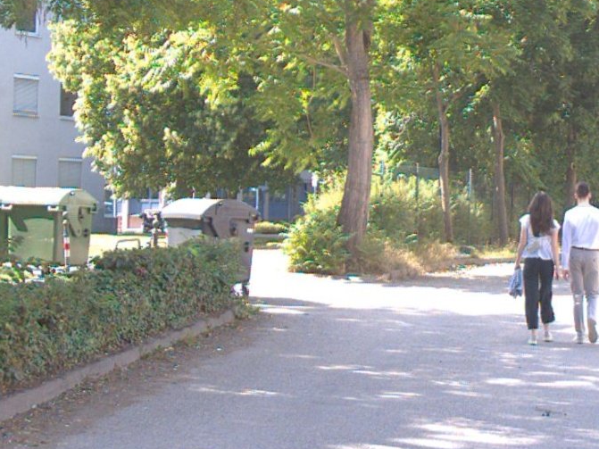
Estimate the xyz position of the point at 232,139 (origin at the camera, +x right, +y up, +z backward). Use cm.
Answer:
(-192, 233, -4134)

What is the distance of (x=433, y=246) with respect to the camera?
3113cm

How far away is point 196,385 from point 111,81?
3125cm

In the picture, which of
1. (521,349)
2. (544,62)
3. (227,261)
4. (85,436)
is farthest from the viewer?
(544,62)

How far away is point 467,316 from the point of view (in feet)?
63.8

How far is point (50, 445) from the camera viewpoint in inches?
338

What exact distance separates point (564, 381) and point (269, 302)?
8.36m

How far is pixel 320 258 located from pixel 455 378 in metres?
14.1

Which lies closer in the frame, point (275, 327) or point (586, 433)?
point (586, 433)

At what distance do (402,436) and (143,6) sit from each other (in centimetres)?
477

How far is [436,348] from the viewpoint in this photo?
49.8ft

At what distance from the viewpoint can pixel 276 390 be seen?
37.8ft

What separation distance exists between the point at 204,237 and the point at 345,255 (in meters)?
8.33

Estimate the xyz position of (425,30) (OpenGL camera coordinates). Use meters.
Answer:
(2.79, 4.11, -31.87)

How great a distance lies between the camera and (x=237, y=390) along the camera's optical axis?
11459 mm

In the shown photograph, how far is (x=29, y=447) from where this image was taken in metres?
8.56

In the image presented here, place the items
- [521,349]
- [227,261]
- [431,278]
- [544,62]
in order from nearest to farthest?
[521,349] < [227,261] < [431,278] < [544,62]

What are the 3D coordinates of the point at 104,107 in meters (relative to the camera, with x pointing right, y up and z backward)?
(-6.05, 3.48, -44.97)

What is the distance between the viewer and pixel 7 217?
970 inches

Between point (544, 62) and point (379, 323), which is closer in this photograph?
point (379, 323)

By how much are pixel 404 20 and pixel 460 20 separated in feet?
7.54

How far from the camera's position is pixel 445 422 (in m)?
10.2

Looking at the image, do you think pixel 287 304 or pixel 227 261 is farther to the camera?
pixel 287 304
